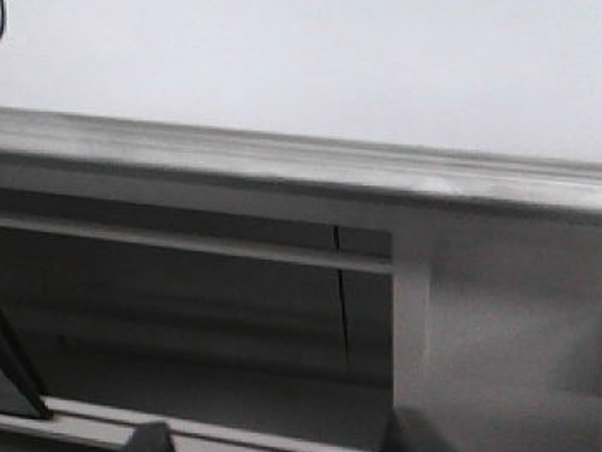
Which is the closer of the two, the spot at (135, 193) or the spot at (291, 399)?

the spot at (135, 193)

Which is the closer of the two, the spot at (592, 337) or the spot at (43, 141)?

the spot at (43, 141)

Which is the closer of the two, the spot at (539, 263) or the spot at (451, 107)?

the spot at (451, 107)

